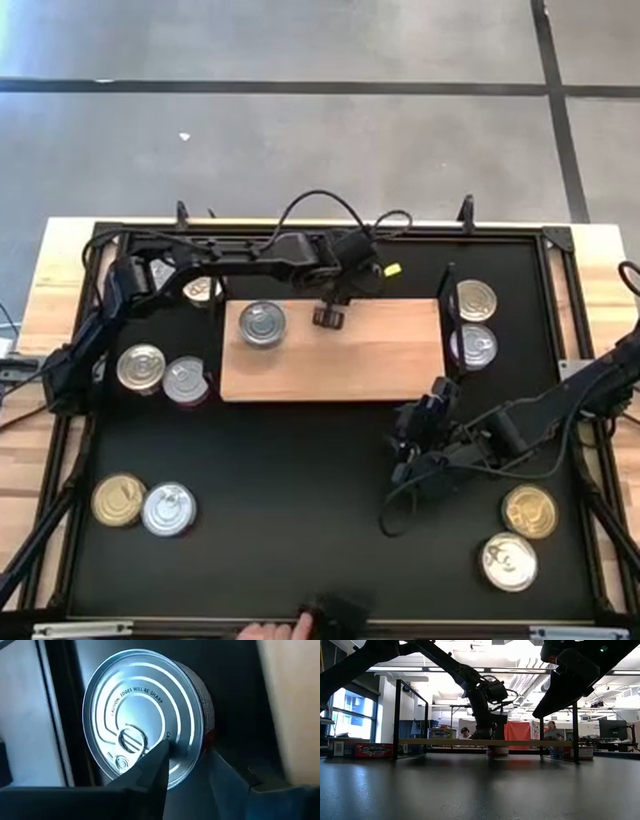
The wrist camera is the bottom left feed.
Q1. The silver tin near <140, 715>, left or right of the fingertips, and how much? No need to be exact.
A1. left by 3 cm

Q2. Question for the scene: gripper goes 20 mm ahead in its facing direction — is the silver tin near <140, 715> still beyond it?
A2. no

